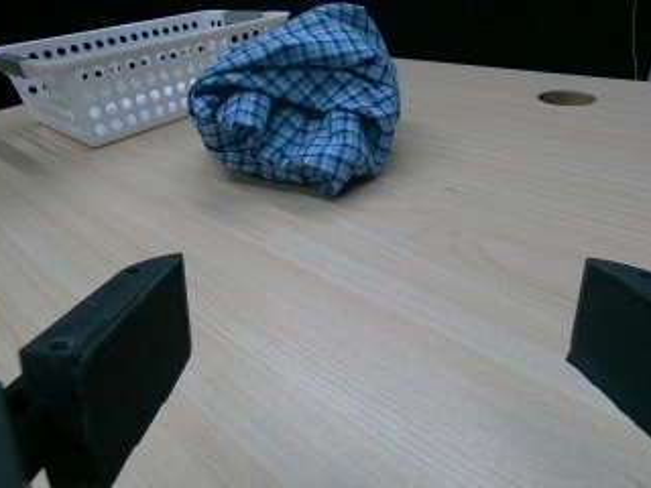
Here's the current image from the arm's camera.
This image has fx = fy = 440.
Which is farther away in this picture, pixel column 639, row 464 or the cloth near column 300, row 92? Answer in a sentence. It would be the cloth near column 300, row 92.
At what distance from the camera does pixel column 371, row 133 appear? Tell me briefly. 0.280 m from the camera.
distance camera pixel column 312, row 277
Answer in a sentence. It's roughly 0.214 m from the lens.
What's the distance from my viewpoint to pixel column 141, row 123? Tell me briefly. Somewhere near 0.411 m.
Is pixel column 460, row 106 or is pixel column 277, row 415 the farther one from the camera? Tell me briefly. Pixel column 460, row 106.
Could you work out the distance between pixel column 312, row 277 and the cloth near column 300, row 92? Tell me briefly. About 0.135 m.
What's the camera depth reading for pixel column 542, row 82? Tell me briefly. About 0.445 m.
